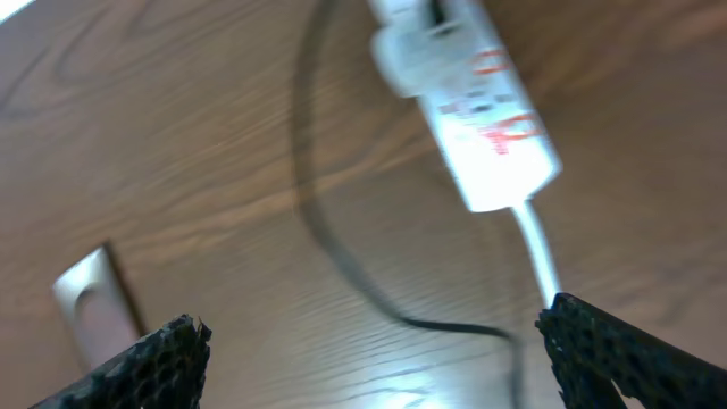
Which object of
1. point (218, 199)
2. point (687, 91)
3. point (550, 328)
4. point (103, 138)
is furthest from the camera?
point (103, 138)

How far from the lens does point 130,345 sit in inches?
14.14

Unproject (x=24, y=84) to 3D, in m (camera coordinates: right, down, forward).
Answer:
(-0.381, -0.134, 0.415)

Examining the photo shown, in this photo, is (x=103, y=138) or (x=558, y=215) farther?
(x=103, y=138)

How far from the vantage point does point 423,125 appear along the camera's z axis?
301 mm

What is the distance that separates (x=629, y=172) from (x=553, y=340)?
0.772 ft

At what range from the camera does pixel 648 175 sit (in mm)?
260

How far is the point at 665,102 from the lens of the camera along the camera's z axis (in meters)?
0.26

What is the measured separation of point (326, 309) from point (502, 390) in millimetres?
149

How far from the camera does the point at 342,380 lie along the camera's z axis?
305 millimetres

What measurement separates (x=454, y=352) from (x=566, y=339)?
221mm

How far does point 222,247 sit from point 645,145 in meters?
0.35

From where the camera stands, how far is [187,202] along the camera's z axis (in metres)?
0.35

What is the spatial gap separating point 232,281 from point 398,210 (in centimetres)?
16.5

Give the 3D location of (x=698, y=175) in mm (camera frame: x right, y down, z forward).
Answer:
(234, -19, 253)

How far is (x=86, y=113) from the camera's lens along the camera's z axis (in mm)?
390

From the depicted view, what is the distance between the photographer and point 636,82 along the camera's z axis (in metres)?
0.27

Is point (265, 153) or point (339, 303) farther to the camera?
point (265, 153)

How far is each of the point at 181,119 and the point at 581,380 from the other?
37.8 centimetres

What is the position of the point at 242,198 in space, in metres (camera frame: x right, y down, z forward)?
(-0.108, -0.004, 0.338)

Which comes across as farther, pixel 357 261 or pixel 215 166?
pixel 215 166

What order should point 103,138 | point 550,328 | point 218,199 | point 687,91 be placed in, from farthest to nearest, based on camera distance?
point 103,138
point 218,199
point 687,91
point 550,328

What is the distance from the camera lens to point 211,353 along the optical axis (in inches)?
13.26
